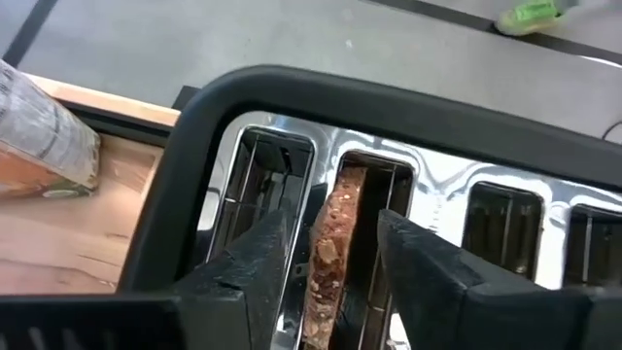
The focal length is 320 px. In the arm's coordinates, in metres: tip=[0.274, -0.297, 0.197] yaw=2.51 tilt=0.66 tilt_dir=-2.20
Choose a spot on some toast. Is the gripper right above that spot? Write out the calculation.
Toast: at (329, 255)
Going straight down, the gripper lands at: (335, 234)
Gap right in the picture ≈ -0.001 m
Gap up in the picture ≈ -0.008 m
Picture right, in the arm's axes = (cos(yaw), sin(yaw)) = (cos(2.51), sin(2.51)) = (-0.807, 0.590)
Picture up, in the arm's axes = (-sin(yaw), cos(yaw)) = (-0.590, -0.807)
Move = gap right * picture right + gap up * picture up = -0.001 * (-0.807, 0.590) + (-0.008) * (-0.590, -0.807) = (0.006, 0.006) m
New position = tip + move = (0.274, -0.297) + (0.006, 0.006) = (0.280, -0.291) m
Length of the move = sqrt(0.006^2 + 0.006^2) = 0.008 m
Lined up (within 0.02 m)? 0.008 < 0.02, so yes
